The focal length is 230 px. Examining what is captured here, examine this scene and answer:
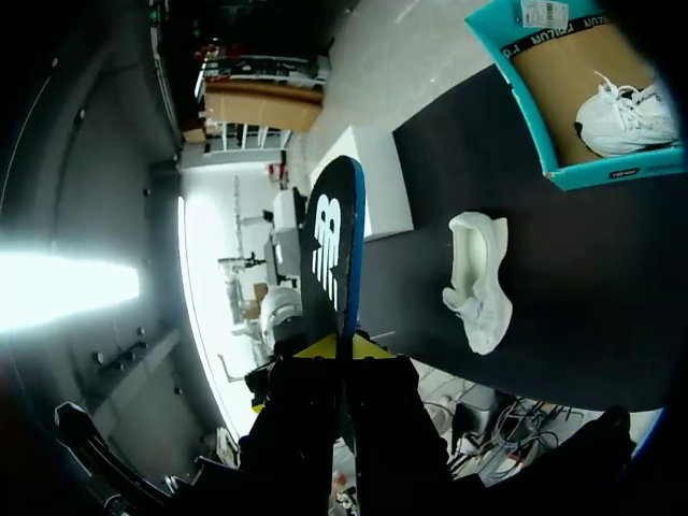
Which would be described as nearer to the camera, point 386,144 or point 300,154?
point 386,144

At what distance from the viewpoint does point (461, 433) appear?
0.785 meters

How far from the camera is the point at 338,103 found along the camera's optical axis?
8.072 ft

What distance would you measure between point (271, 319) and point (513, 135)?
53.0 cm

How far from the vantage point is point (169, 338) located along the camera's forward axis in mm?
3179

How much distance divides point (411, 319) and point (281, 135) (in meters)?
4.882

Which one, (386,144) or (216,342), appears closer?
(386,144)

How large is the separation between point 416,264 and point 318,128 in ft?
10.507

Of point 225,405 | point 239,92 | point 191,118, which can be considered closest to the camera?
point 239,92

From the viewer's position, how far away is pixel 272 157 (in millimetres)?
4595

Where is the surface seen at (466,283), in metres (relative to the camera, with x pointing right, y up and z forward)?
(0.218, -0.054, 0.371)

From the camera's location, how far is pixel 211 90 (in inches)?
83.13

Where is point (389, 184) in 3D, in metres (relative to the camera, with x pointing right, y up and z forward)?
(0.115, 0.183, 0.575)

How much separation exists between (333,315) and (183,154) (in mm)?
5600

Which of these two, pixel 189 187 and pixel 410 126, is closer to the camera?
pixel 410 126

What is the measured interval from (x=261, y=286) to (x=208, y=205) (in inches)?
82.58

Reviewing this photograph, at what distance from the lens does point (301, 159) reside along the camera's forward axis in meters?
3.934

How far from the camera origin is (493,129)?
0.332 metres

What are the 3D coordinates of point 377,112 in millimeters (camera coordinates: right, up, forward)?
(299, 1322, 1826)

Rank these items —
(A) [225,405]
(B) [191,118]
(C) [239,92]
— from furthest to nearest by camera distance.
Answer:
(A) [225,405], (B) [191,118], (C) [239,92]

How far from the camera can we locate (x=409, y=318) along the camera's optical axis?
65.9 cm

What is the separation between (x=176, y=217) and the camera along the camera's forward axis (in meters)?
3.815

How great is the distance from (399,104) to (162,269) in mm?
5018
